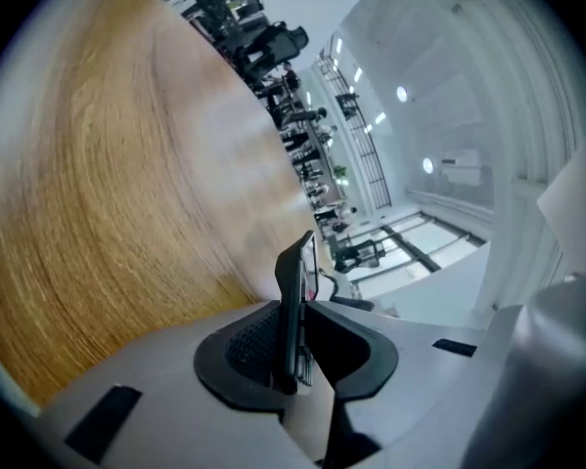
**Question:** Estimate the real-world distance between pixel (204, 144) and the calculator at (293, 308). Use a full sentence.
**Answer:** The direct distance between pixel (204, 144) and the calculator at (293, 308) works out to 0.177 meters.

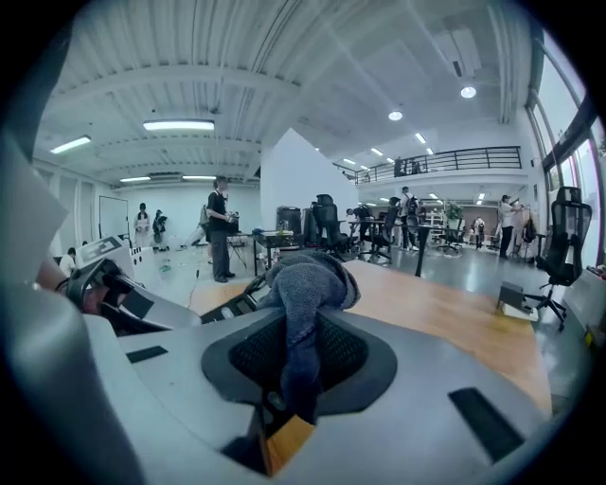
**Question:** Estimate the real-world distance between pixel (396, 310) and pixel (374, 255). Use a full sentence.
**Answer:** The direct distance between pixel (396, 310) and pixel (374, 255) works out to 2.582 meters.

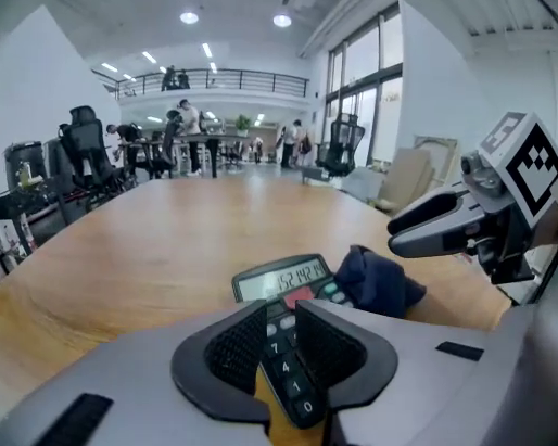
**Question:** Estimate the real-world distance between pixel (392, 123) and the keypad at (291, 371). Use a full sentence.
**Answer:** The direct distance between pixel (392, 123) and the keypad at (291, 371) works out to 4.029 meters.

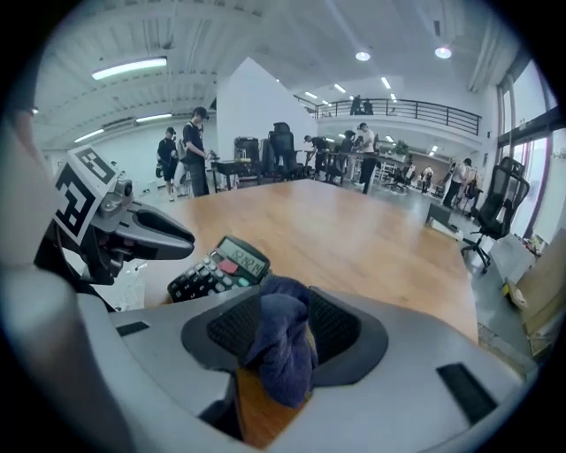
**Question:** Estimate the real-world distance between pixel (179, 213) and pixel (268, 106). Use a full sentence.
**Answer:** The direct distance between pixel (179, 213) and pixel (268, 106) works out to 3.952 meters.

